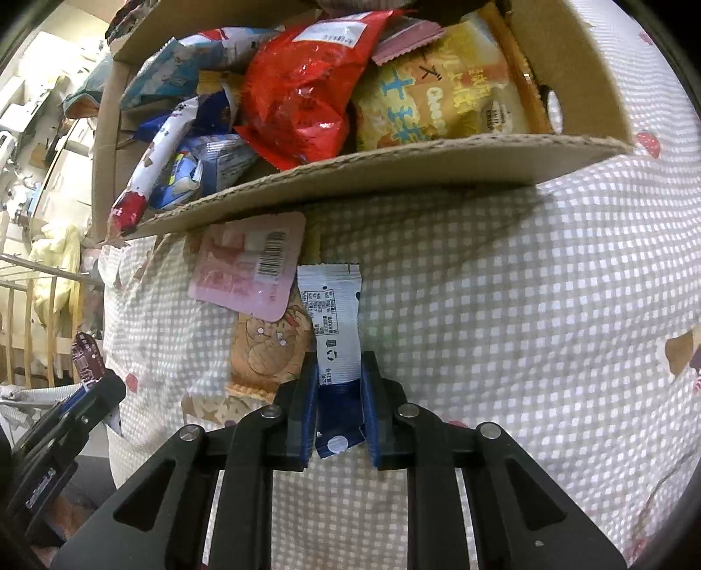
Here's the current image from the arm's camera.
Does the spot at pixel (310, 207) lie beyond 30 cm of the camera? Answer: Nope
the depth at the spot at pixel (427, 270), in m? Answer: 0.11 m
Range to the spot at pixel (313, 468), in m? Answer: 0.13 m
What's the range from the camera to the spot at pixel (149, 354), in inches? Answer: 8 in
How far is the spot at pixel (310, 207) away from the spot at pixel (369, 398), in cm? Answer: 10 cm
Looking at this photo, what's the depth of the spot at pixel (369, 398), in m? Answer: 0.09 m
